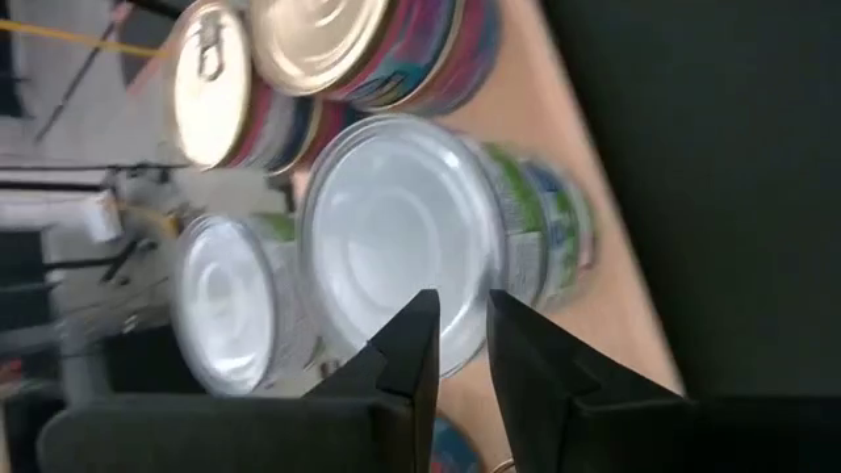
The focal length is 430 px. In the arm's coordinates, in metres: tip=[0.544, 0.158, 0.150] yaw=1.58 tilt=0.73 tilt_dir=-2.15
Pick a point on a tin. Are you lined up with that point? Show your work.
Tin: at (243, 329)
Spot straight below the gripper: (581, 289)
Error right in the image ≈ -0.111 m
Error up in the image ≈ -0.016 m
Image right, in the arm's axes = (cos(yaw), sin(yaw)) = (cos(1.58), sin(1.58)) = (-0.009, 1.000)
Image up, in the arm's axes = (-sin(yaw), cos(yaw)) = (-1.000, -0.009)
Move = error right × image right + error up × image up = -0.111 × (-0.009, 1.000) + (-0.016) × (-1.000, -0.009) = (0.017, -0.111) m
Target = tip + move = (0.544, 0.158) + (0.017, -0.111) = (0.561, 0.047) m
Distance to move = √(0.017² + (-0.111)²) = 0.112 m
Lined up (within 0.02 m)? 0.112 ≥ 0.02, so no
